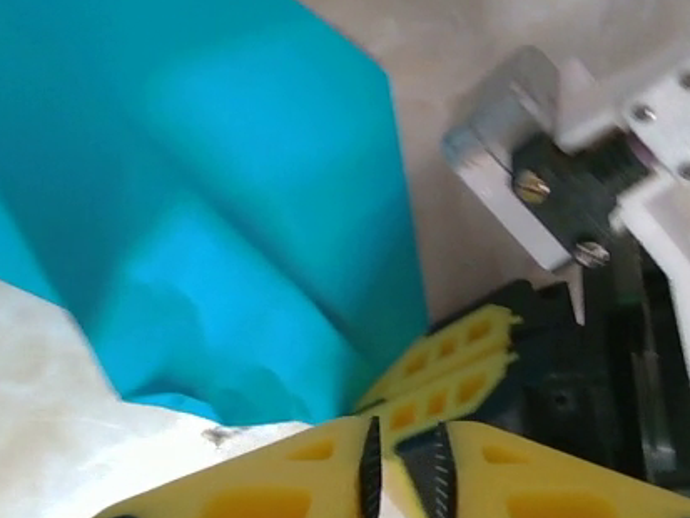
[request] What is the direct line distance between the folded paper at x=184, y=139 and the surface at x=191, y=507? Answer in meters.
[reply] About 0.121 m.
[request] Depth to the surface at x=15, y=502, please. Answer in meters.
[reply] About 0.175 m.
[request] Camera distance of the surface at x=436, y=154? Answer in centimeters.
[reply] About 20.6 cm.
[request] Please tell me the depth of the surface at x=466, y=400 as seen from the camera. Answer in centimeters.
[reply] About 16.6 cm.
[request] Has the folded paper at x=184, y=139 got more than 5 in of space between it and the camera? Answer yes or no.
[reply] Yes.
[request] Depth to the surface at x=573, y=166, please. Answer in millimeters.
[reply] About 118 mm.
